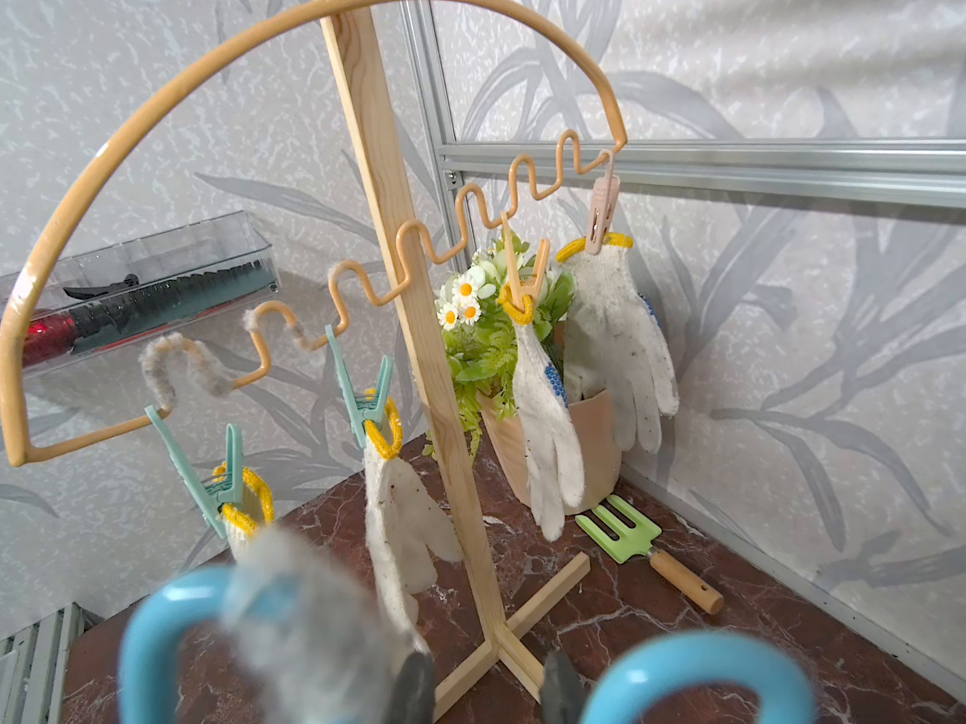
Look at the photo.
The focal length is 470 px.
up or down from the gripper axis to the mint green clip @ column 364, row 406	down
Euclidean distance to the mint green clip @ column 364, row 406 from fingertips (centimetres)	21.3
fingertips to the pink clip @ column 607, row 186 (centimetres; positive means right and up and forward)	[+9.8, +6.2, +35.2]
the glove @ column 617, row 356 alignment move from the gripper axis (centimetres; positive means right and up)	[+12.7, -8.1]
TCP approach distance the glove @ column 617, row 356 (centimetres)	36.7
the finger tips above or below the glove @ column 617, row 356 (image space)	below
